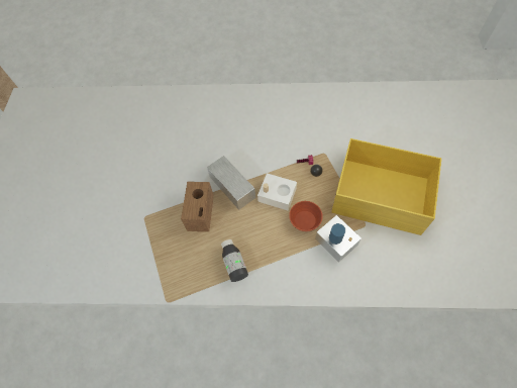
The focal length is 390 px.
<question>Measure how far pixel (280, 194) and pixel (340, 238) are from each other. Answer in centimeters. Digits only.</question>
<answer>22.0</answer>
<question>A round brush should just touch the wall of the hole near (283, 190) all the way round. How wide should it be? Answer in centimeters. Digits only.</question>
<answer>3.7</answer>
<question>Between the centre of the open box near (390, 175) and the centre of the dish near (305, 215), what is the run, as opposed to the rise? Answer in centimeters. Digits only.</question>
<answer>22.6</answer>
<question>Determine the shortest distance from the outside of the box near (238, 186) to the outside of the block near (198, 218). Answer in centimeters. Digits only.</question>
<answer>2.7</answer>
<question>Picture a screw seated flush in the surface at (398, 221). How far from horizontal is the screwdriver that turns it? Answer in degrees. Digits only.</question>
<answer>0</answer>
